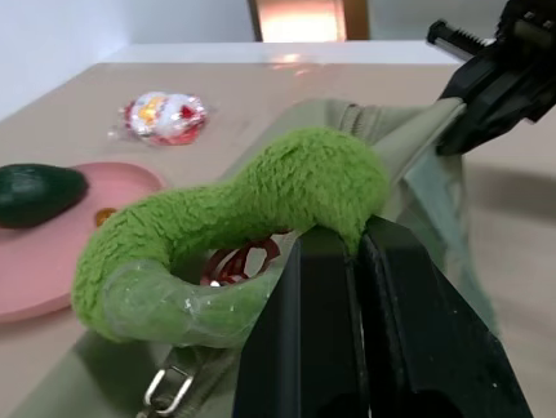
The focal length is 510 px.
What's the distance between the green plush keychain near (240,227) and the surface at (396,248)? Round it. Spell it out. five centimetres
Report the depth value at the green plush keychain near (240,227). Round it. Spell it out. eleven centimetres
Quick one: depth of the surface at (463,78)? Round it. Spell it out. twenty-five centimetres
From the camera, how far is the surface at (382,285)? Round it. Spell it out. seven centimetres
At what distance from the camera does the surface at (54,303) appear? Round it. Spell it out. thirty-six centimetres
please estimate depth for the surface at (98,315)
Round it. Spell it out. eleven centimetres
